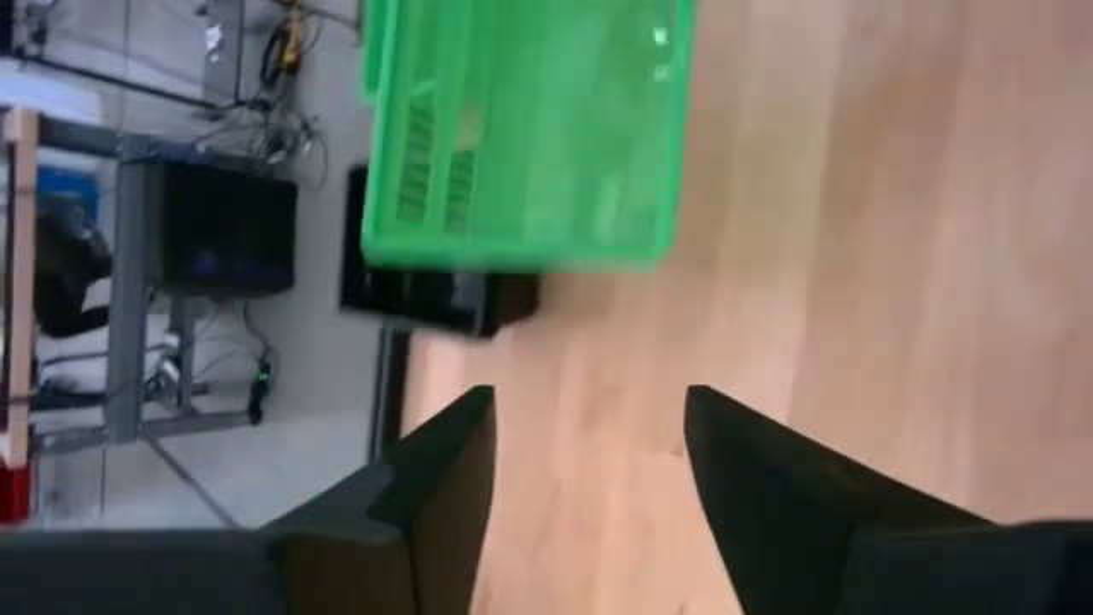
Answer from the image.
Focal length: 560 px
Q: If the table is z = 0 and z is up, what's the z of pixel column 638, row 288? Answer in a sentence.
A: It's 0.0 cm up.
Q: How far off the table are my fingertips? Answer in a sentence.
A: I'd estimate 18.8 cm.
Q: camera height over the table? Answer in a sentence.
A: It's 27.9 cm up.
